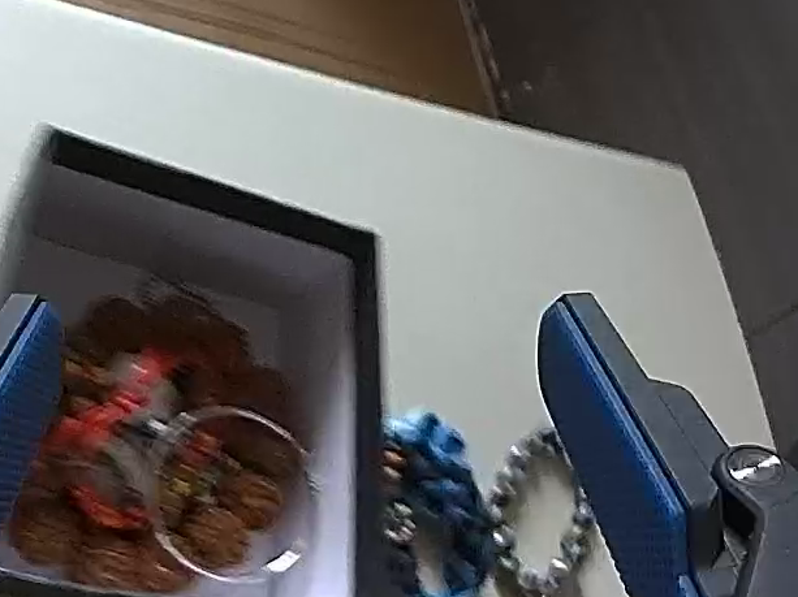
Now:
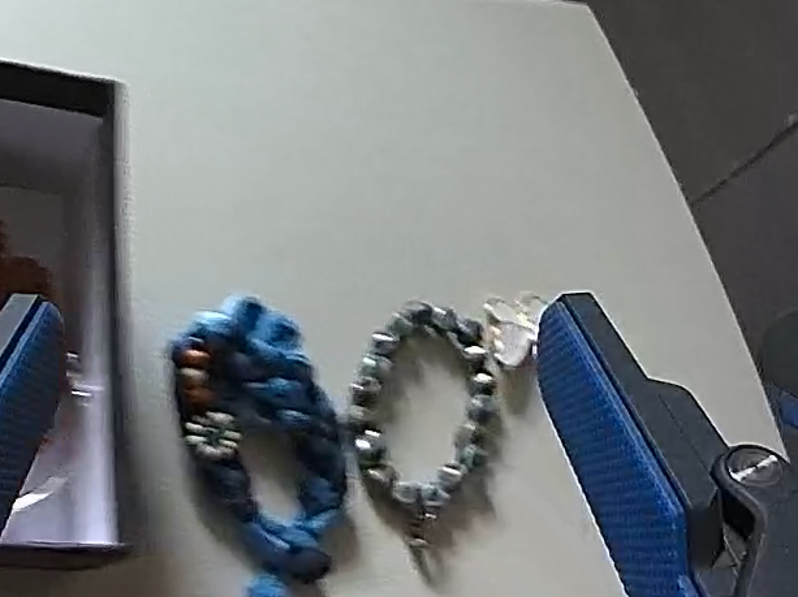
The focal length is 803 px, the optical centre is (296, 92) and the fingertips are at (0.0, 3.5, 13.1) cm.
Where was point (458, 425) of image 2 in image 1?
[565, 528]
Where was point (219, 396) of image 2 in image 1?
[402, 490]
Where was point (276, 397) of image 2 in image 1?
[446, 496]
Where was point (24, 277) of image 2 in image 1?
[268, 384]
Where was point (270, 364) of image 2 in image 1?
[443, 469]
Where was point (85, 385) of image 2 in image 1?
[318, 478]
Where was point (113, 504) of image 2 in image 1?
[351, 582]
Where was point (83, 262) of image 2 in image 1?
[324, 375]
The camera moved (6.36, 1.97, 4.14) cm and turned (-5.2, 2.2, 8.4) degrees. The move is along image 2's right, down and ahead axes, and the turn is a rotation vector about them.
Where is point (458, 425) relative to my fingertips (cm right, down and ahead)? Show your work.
Same point in image 1: (565, 528)
Lens distortion: too large to triangulate
Depth ≈ 24.4 cm
Right of the camera ≈ 5.3 cm
Down from the camera ≈ 10.9 cm
Offset = (right, down, depth) - fingertips = (5.3, 10.9, 24.4) - (0.0, 3.5, 13.1) = (5.3, 7.4, 11.3) cm
Between the fingers? no
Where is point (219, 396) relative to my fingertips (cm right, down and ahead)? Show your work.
Same point in image 1: (402, 490)
Lens distortion: too large to triangulate
Depth ≈ 20.9 cm
Right of the camera ≈ -2.1 cm
Down from the camera ≈ 8.4 cm
Offset = (right, down, depth) - fingertips = (-2.1, 8.4, 20.9) - (0.0, 3.5, 13.1) = (-2.1, 4.9, 7.8) cm
Between the fingers? no
